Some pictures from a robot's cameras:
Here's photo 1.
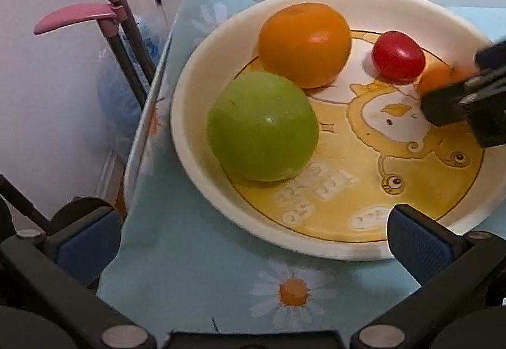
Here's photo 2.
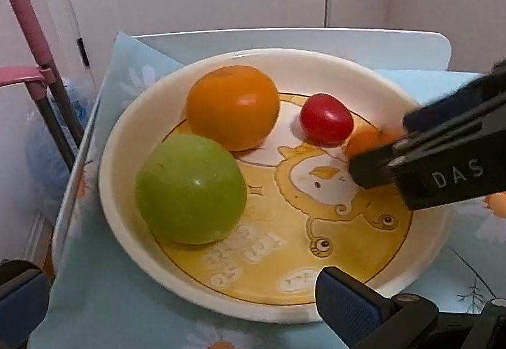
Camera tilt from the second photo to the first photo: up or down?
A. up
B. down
B
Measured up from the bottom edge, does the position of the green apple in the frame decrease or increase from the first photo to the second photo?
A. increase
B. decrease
B
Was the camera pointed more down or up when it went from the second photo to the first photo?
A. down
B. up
A
